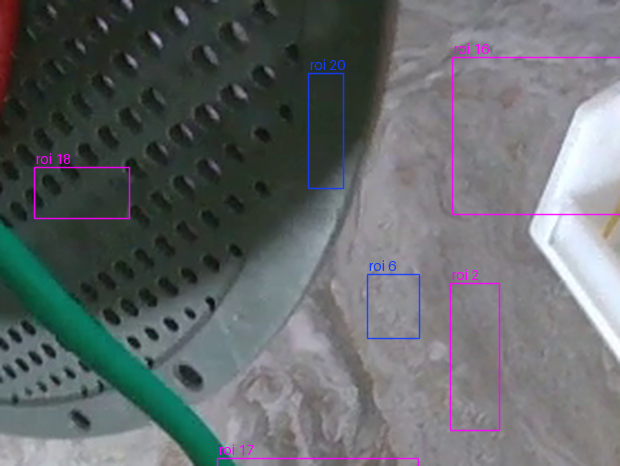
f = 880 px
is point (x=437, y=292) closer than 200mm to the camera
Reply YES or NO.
NO

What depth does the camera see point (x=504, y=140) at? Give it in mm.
487

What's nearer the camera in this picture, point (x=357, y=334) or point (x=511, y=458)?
point (x=511, y=458)

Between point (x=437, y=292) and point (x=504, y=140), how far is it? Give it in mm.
102

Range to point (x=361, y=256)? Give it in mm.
484

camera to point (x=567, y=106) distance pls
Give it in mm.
480

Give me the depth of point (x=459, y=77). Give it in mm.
539

